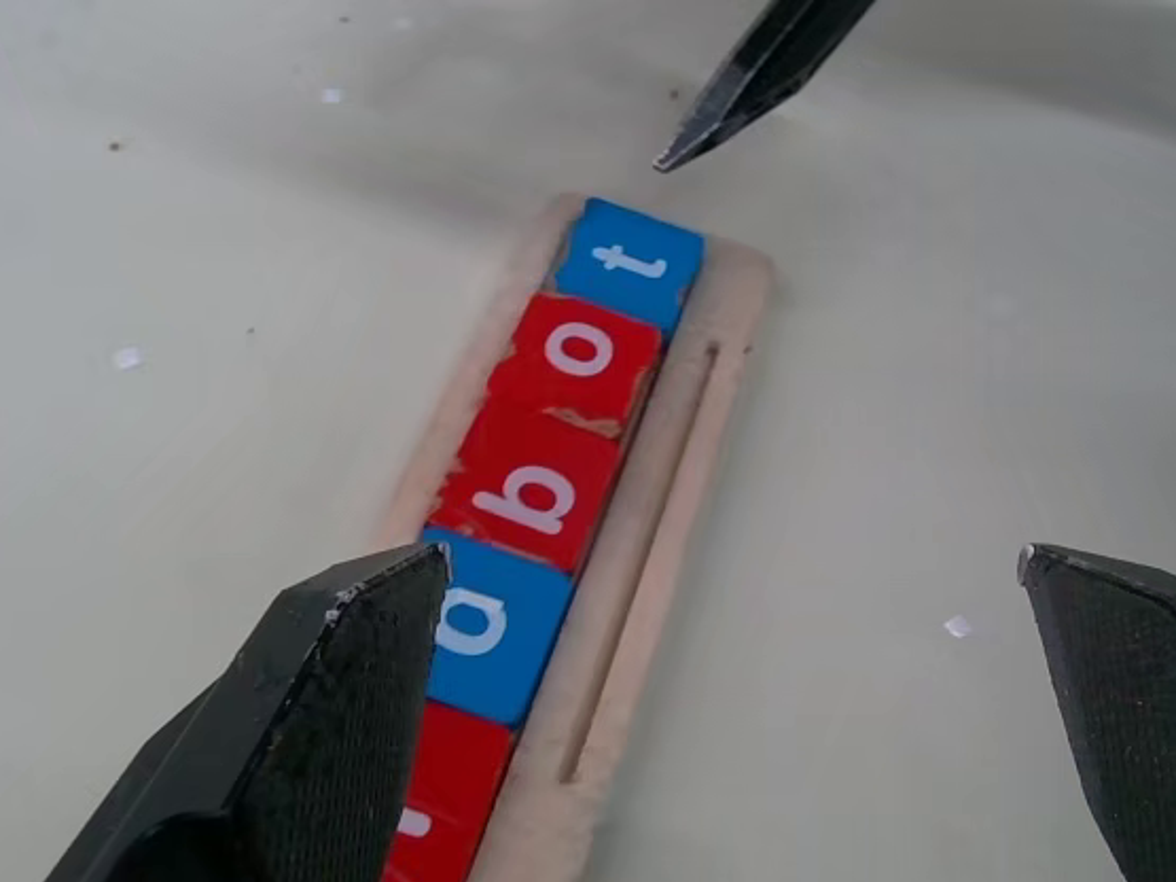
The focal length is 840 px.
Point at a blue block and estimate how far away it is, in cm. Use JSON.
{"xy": [507, 603], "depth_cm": 15.6}
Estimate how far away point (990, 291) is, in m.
0.215
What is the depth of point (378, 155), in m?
0.204
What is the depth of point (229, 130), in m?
0.200
